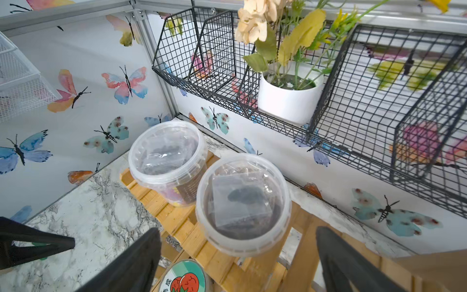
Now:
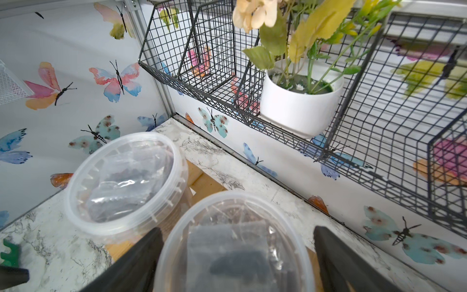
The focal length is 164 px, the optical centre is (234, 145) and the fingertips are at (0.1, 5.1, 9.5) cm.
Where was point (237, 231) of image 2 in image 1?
[243, 177]
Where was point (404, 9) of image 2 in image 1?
[366, 22]
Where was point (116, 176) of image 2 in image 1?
[158, 150]
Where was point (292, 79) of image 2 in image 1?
[283, 78]
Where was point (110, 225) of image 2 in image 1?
[162, 176]
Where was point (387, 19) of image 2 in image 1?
[353, 30]
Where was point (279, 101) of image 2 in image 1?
[273, 96]
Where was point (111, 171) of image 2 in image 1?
[154, 148]
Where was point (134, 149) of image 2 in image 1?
[167, 133]
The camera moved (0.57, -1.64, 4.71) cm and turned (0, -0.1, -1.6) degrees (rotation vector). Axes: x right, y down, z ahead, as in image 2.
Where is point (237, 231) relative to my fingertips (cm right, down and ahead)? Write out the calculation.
Match in image 1: (243, 177)
Lens distortion: small
With the camera's turn undone = (243, 177) rotated by (0, 0.1, 1.6) degrees = (242, 177)
Disparity in y = 177 - 231 = -54 px
Pixels from centre = 177 - 145 = 32 px
Depth = (focal length * move down - pixels from centre * move ahead) / disparity = (164 * (-1.64) - 32 * 4.71) / (-54) = (-268.96 - 150.72) / (-54) = -419.68 / (-54) = 7.8 cm
Right of the camera ~ 0.1 cm
Down from the camera ~ 3.8 cm
From the fingertips = (right, down, depth) - fingertips = (0.1, 3.8, 7.8) - (0.1, 5.1, 9.5) = (0.0, -1.3, -1.7) cm
Would closing now pinch that exact spot? no
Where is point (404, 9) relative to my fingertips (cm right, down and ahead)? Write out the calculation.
Match in image 1: (366, 22)
Lens distortion: small
With the camera's turn undone = (366, 22) rotated by (0, 0.1, 1.6) degrees = (370, 26)
Disparity in x = 370 - 404 = -34 px
Pixels from centre = 370 - 234 = 136 px
Depth = (focal length * move right - pixels from centre * move ahead) / disparity = (164 * 0.57 - 136 * 4.71) / (-34) = (93.48 - 640.56) / (-34) = -547.08 / (-34) = 16.1 cm
Right of the camera ~ 16.8 cm
Down from the camera ~ -12.5 cm
From the fingertips = (right, down, depth) - fingertips = (16.8, -12.5, 16.1) - (0.1, 5.1, 9.5) = (16.7, -17.6, 6.6) cm
Would closing now pinch that exact spot? no
